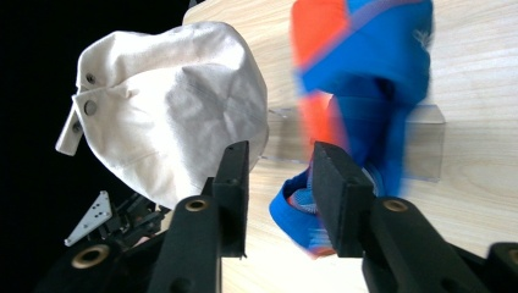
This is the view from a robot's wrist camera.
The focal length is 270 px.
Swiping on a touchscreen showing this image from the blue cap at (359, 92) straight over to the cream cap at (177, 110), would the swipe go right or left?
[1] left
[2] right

[1] left

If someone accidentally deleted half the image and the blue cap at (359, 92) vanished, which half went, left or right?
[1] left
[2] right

[2] right

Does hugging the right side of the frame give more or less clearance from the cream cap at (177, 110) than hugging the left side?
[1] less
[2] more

[2] more

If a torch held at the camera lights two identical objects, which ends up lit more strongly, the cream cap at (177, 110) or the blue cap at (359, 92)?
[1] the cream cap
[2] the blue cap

[2] the blue cap

